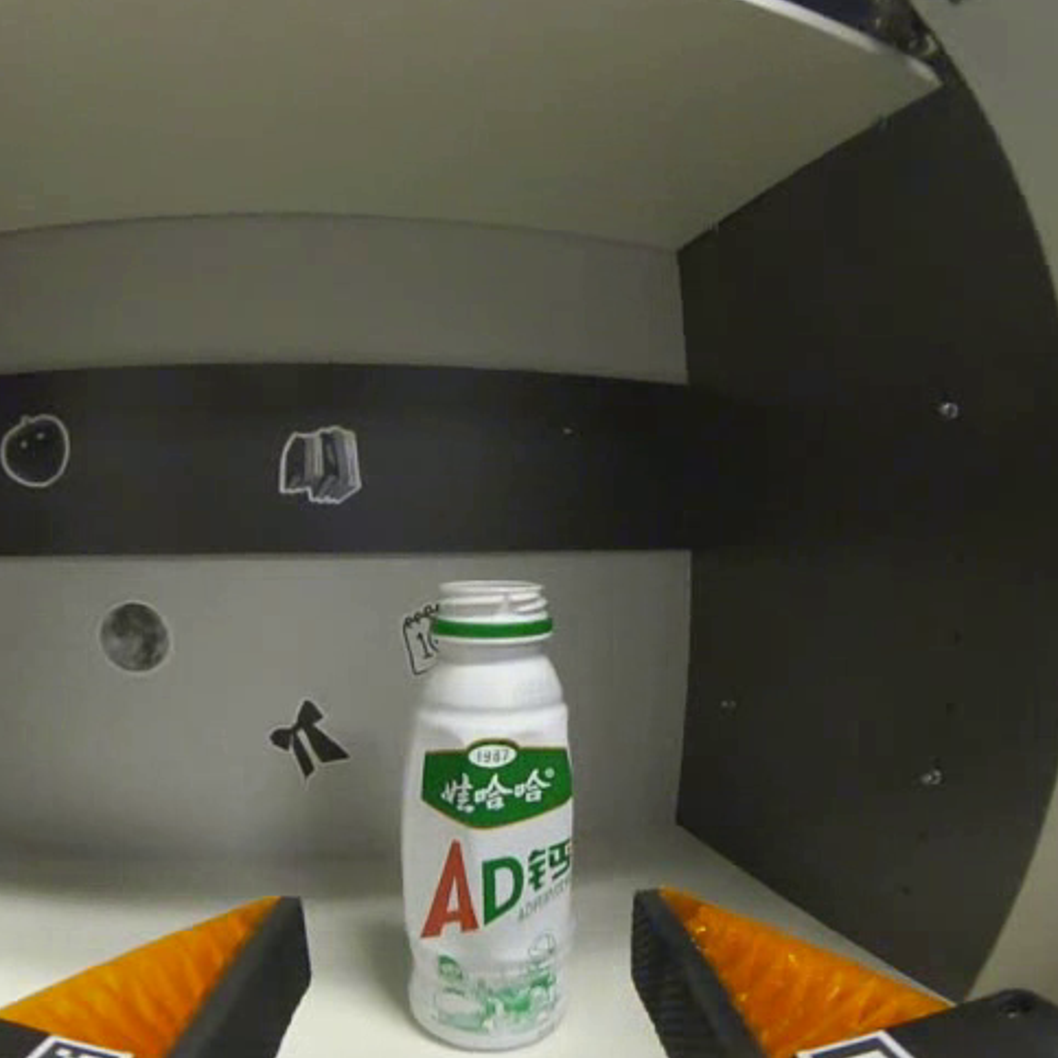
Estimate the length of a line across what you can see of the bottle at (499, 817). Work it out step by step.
Real size ≈ 5.8 cm
Edge pixels: (401, 817), (575, 817)
Size in the image = 575 - 401 = 174 px
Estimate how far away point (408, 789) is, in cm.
22.4
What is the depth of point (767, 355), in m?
0.35
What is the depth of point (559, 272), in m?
0.42
